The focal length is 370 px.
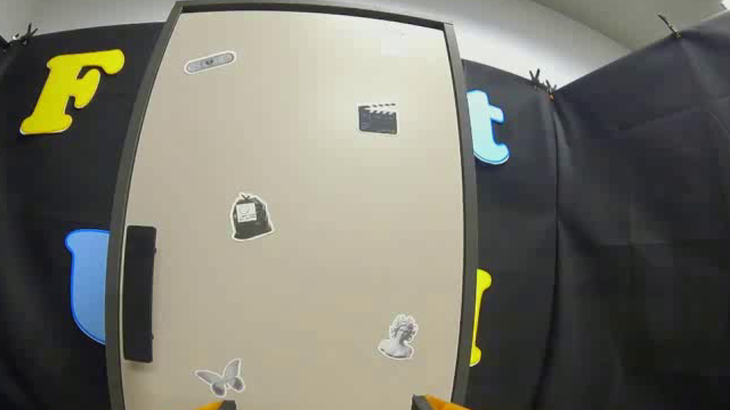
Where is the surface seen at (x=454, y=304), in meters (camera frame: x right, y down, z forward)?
(0.095, 0.116, 0.368)

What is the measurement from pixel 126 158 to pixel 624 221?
1151 millimetres

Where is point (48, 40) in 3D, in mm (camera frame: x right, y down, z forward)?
(-1003, -685, 777)

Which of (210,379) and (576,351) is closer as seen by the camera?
(210,379)

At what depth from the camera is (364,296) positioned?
350mm

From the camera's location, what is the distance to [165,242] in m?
0.318

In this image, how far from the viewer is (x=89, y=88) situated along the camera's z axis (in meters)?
0.789

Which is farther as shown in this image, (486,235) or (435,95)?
(486,235)

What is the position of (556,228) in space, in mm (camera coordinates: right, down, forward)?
(619, 69, 1098)

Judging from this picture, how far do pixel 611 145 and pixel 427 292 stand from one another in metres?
0.992

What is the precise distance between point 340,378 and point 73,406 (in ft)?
2.562

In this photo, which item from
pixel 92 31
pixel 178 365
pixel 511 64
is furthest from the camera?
pixel 511 64

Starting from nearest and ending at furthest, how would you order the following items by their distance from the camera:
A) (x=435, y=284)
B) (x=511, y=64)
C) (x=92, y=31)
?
(x=435, y=284) < (x=92, y=31) < (x=511, y=64)

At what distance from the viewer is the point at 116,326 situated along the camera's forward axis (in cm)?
28.3

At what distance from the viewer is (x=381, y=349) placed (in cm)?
34.0

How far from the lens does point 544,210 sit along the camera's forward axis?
3.606ft

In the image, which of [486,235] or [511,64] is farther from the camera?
[511,64]

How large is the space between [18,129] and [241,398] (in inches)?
41.51

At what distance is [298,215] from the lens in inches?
13.94

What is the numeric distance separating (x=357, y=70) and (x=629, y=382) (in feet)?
3.489

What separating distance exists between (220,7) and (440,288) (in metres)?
0.492

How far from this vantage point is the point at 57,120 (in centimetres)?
74.0

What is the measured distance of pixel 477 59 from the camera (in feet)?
3.935
